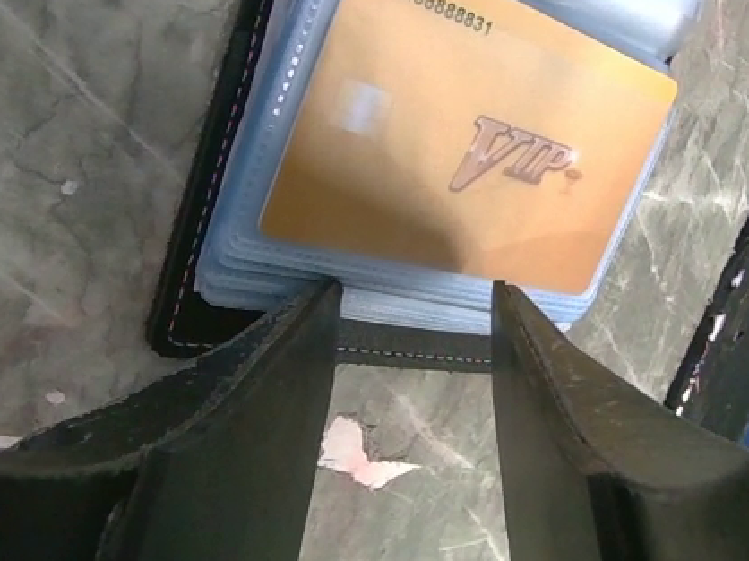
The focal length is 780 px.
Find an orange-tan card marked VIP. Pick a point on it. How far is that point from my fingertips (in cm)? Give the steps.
Where the fingertips would meet: pixel (405, 298), depth ~ 14.9 cm
Orange-tan card marked VIP: pixel (479, 120), depth ~ 14.6 cm
Ahead = object depth - fingertip depth = 14.6 - 14.9 = -0.3 cm
Right of the fingertips ~ 1.4 cm
Down from the fingertips ~ -3.4 cm
Straight-line distance = sqrt(ahead**2 + right**2 + down**2) = sqrt((-0.3)**2 + 1.4**2 + (-3.4)**2) = 3.7 cm
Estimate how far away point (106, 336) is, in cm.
13.1
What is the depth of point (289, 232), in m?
0.134
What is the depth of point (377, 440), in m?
0.180
